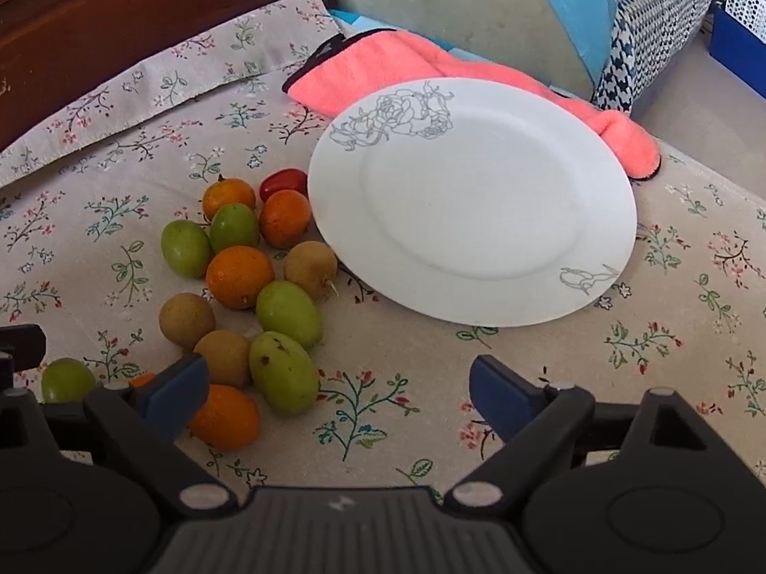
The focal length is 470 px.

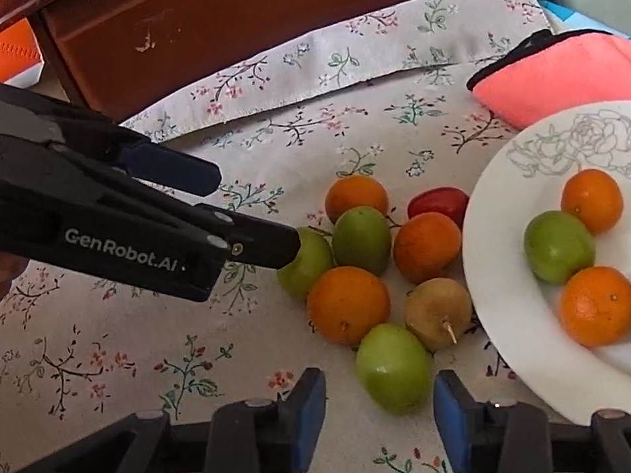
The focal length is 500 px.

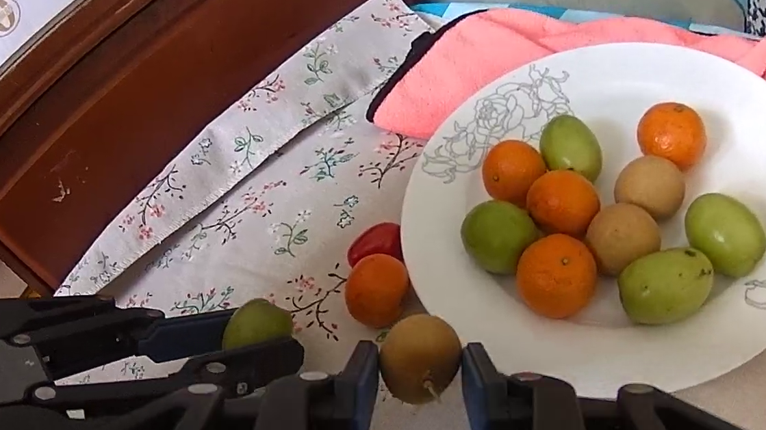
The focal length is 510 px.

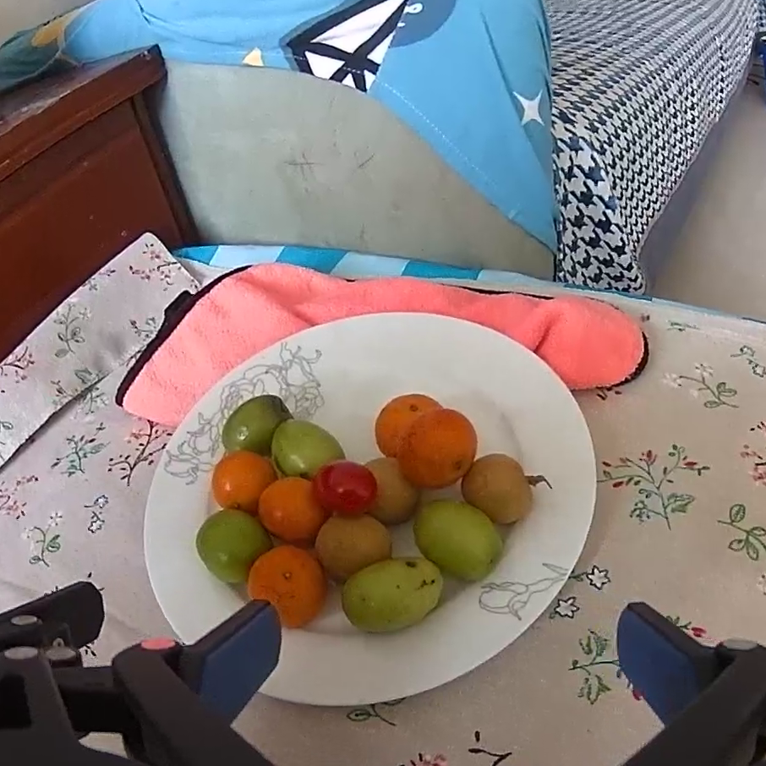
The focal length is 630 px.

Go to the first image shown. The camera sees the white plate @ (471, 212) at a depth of 265 mm.
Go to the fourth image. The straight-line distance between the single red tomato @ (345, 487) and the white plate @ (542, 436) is 91 mm.
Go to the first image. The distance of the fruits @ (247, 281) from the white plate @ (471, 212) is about 135 mm.
